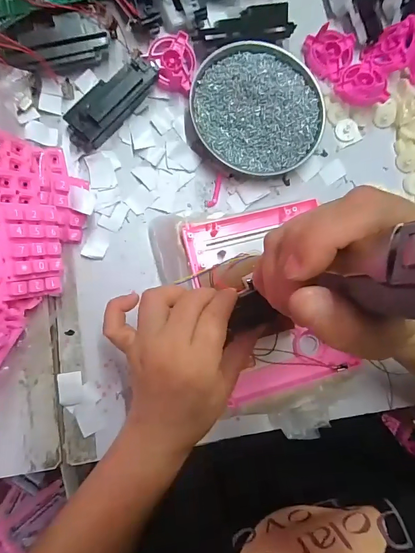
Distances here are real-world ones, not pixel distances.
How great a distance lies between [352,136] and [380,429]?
0.351m

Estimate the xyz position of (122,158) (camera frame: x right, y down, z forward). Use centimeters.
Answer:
(-8.4, -11.7, 34.9)

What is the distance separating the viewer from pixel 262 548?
24.0 centimetres

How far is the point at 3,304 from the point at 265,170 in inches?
10.46

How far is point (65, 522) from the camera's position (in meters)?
0.268

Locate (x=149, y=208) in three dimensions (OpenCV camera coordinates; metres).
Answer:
(-0.057, -0.067, 0.349)

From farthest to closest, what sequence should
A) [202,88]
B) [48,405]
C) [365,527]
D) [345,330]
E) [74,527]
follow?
1. [202,88]
2. [48,405]
3. [74,527]
4. [365,527]
5. [345,330]

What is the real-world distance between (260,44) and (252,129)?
0.087 m

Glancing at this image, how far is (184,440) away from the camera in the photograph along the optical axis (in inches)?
10.28

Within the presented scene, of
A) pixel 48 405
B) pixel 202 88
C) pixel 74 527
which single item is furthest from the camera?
pixel 202 88

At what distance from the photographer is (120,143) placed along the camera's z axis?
13.79 inches

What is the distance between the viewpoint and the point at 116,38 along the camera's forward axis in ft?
1.153

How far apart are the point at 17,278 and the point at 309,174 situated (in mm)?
298

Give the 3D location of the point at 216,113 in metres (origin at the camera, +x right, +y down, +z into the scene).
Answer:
(0.009, -0.164, 0.353)

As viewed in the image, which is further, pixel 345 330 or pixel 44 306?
pixel 44 306

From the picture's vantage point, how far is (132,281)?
34.5 cm

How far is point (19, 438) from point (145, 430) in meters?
0.123

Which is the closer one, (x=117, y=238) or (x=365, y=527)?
(x=365, y=527)

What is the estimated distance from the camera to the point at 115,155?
1.142ft

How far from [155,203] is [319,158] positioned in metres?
0.182

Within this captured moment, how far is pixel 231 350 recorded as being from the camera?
282 mm

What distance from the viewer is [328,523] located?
0.798 ft

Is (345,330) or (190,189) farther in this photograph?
(190,189)
